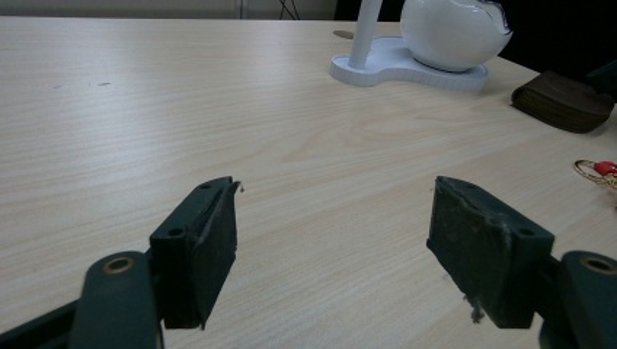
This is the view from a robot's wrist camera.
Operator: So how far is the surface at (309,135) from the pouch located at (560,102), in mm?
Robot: approx. 285 millimetres
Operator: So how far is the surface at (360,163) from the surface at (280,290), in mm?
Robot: approx. 120 millimetres
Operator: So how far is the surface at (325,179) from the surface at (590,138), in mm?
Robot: approx. 315 millimetres
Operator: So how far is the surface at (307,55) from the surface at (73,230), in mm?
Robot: approx. 329 millimetres
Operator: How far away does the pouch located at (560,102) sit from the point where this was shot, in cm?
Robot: approx. 33.5 centimetres
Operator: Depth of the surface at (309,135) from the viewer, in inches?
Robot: approx. 9.9 inches
